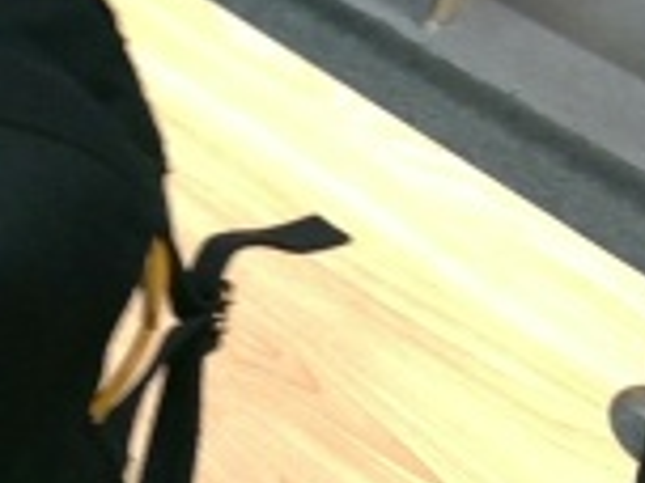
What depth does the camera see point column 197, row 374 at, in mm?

251

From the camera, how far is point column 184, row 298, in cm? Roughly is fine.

26

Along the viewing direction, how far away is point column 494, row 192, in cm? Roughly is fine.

56

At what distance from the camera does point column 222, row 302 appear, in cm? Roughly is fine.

26

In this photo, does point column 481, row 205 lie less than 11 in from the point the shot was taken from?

No.

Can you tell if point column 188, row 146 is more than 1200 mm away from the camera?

No.

